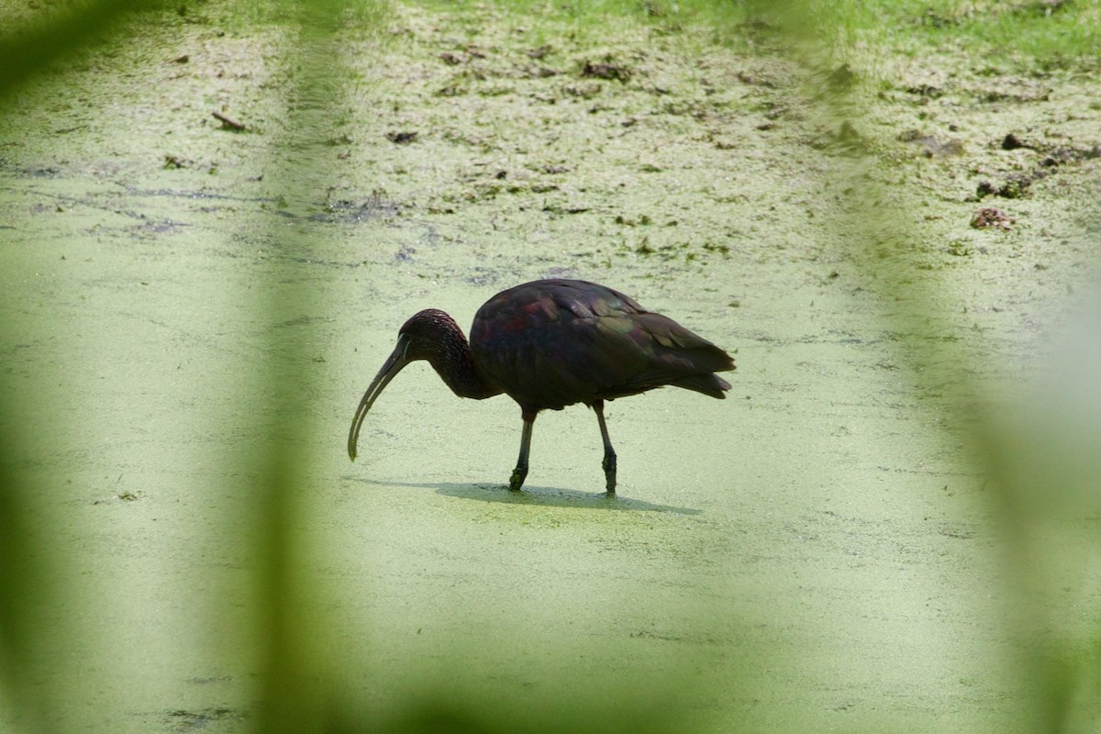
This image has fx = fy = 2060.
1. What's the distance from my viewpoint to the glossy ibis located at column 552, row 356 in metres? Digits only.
1.96
